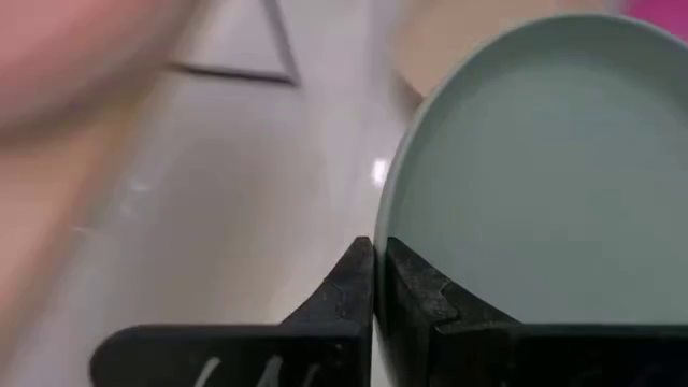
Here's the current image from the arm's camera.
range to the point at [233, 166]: 13.0 inches.
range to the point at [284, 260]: 11.2 inches.
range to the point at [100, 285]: 11.5 inches.
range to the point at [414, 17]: 14.7 inches.
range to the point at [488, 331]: 1.6 inches.
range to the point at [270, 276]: 11.0 inches.
